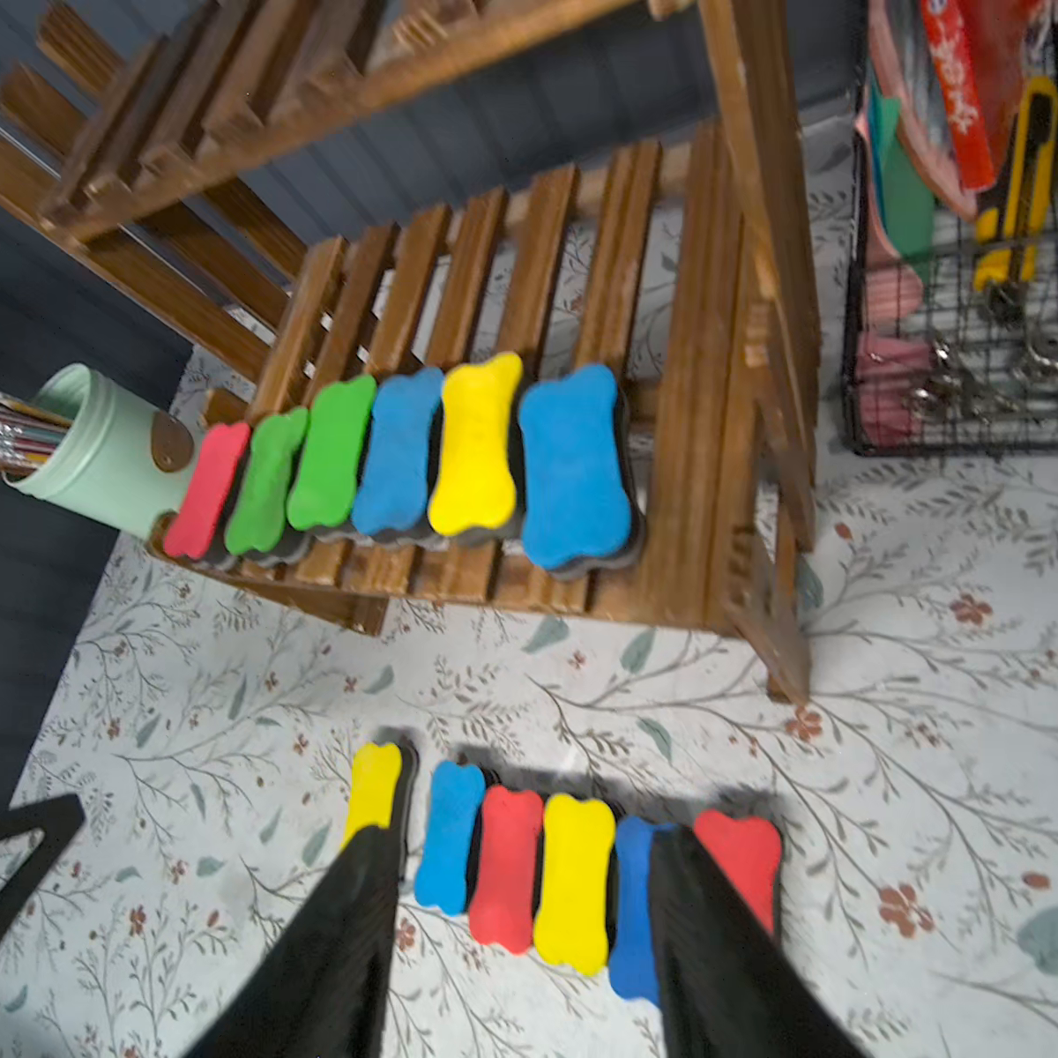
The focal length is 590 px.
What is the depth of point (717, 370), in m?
0.215
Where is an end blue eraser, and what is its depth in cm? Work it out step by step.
Location: (573, 464)
Edge pixels: (576, 371), (580, 571)
Size in the image = sqrt((580 - 576)^2 + (571 - 371)^2) = 200 px
Physical size ≈ 7.1 cm
Depth = focal length * physical size / size in the image = 590 * 7.1 / 200 = 20.9 cm
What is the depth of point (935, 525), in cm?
30.1
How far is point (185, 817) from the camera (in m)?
0.461
